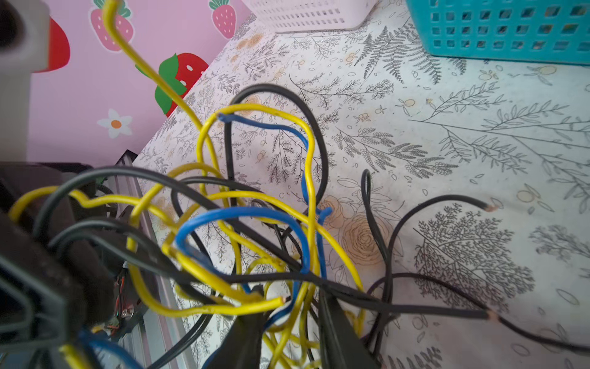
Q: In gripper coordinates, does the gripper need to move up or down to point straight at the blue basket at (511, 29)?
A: up
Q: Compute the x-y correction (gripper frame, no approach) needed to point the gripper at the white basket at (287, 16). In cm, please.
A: 0.1 left / 15.3 up
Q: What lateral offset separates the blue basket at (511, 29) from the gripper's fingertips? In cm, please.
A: 15.2 right
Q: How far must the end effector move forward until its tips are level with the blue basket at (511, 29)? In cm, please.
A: 10.6
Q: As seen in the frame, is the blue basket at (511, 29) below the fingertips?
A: no
